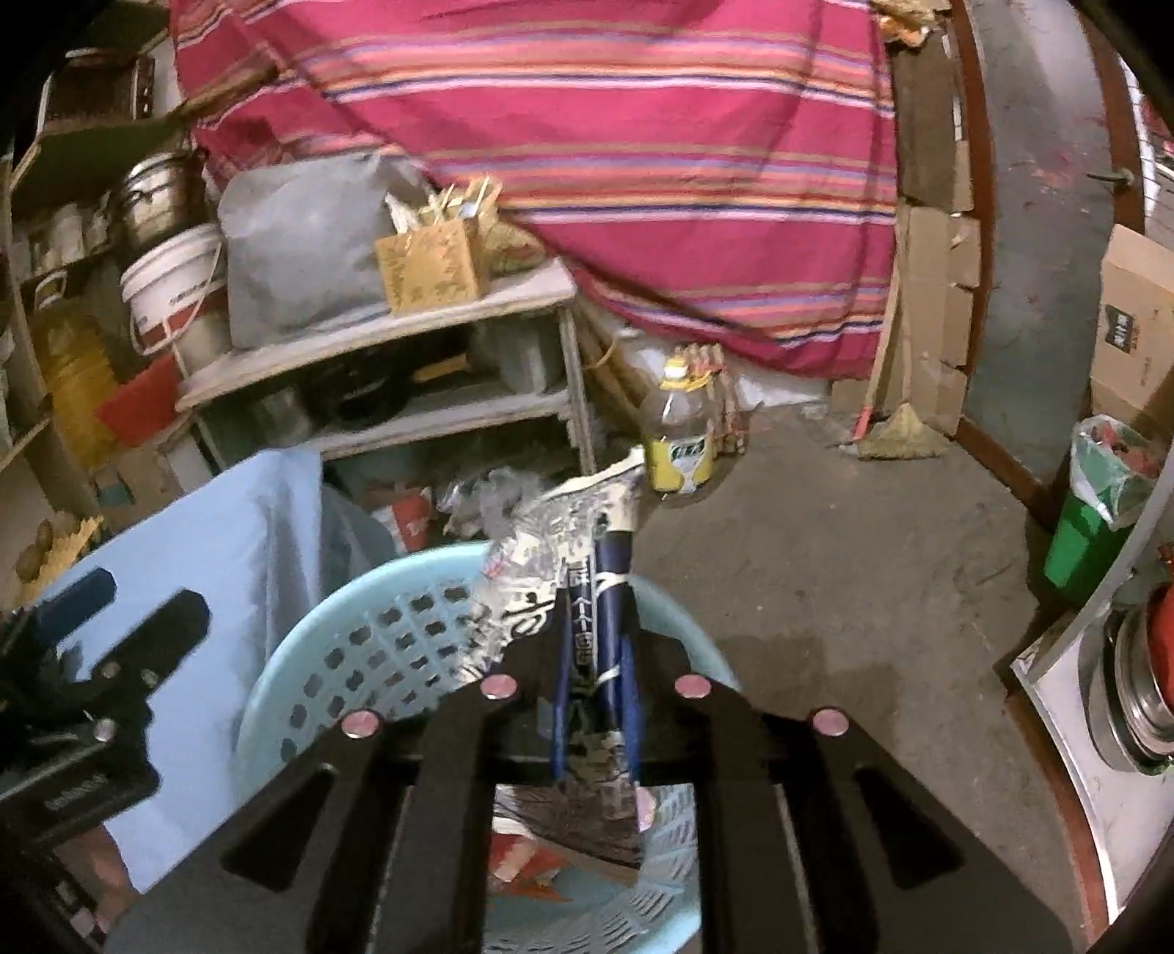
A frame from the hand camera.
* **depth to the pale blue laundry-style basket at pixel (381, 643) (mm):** 255
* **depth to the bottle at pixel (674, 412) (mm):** 948
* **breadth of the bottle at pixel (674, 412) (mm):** 154
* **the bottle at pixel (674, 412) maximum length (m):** 0.308
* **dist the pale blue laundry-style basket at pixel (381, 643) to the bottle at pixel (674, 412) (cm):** 80.3
